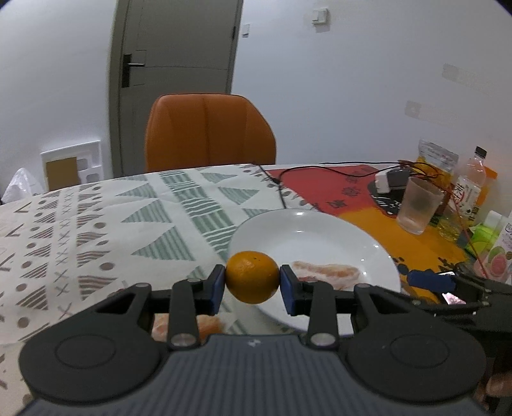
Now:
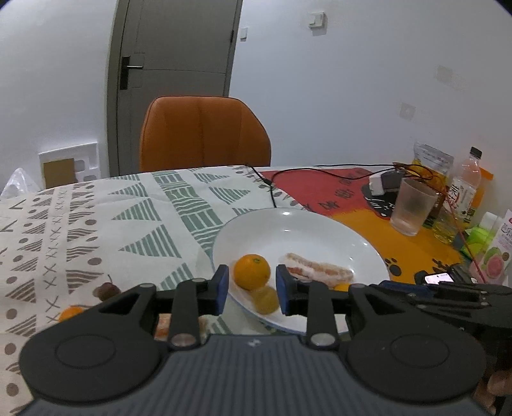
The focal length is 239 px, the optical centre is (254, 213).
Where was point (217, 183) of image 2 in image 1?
[226, 183]
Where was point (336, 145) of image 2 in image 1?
[341, 142]
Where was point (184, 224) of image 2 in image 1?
[195, 226]
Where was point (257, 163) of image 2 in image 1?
[263, 160]
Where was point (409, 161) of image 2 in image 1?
[414, 159]
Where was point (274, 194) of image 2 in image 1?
[283, 193]
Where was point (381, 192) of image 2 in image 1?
[387, 190]
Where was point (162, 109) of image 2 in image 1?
[167, 107]
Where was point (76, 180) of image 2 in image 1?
[79, 179]
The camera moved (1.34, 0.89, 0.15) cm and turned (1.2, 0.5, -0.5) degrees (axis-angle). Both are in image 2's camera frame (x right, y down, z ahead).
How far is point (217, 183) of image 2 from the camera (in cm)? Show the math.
In image 1: (226, 183)
Lens distortion: small
Without the rotation = (226, 183) rotated by (-1.2, -0.5, 0.5) degrees = (224, 188)
Parallax in x = 224 − 217 = 7 px, too small to triangulate
Depth by eye ≈ 46.4 cm
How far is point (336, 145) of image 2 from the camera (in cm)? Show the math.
In image 1: (341, 142)
Lens distortion: too large to triangulate
Depth by eye ≈ 93.8 cm
